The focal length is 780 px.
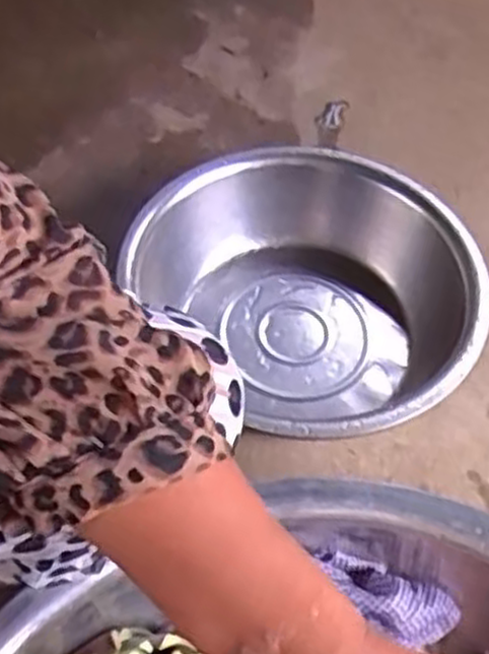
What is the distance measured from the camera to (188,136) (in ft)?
4.043

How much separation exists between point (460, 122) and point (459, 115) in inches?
0.76

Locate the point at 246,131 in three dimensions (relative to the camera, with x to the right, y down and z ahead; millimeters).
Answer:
(3, -323, 1254)

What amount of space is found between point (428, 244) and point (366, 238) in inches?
3.51

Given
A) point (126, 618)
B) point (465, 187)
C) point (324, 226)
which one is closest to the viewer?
point (126, 618)

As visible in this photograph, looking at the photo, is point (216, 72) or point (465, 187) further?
point (216, 72)

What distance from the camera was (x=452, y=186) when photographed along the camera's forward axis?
3.928 ft

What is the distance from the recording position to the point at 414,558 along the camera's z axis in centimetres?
68.6

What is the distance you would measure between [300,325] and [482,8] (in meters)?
0.887

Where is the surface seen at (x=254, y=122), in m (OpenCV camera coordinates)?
(0.016, -0.342, 1.265)

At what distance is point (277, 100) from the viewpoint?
1.294m

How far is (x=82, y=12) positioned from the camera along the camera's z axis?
148.7 centimetres

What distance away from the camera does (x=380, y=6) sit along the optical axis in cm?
149.4

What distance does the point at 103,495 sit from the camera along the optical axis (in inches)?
13.42

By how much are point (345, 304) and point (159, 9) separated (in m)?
0.790

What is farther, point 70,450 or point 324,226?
point 324,226

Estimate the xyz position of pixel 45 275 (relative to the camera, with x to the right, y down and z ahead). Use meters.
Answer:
(-0.090, -0.024, 0.351)

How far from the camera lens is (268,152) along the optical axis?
102.6cm

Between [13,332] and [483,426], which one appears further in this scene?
[483,426]

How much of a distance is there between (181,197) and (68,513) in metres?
0.708

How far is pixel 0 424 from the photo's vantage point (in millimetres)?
336

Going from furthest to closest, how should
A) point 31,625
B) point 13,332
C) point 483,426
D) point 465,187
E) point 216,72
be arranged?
point 216,72 → point 465,187 → point 483,426 → point 31,625 → point 13,332

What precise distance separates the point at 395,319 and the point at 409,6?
0.790 metres
